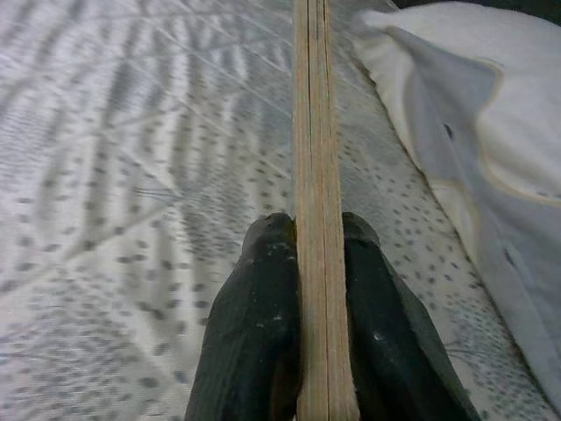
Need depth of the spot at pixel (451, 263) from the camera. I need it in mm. I'd say 340 millimeters.
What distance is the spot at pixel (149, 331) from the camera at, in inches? I'd estimate 8.1 inches.
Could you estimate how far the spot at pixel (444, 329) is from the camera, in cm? About 27.9 centimeters from the camera.
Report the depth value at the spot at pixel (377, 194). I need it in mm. Approximately 378 millimeters.
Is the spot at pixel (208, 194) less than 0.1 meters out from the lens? Nope
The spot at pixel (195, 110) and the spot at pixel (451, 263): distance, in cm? They're about 29.8 centimeters apart.
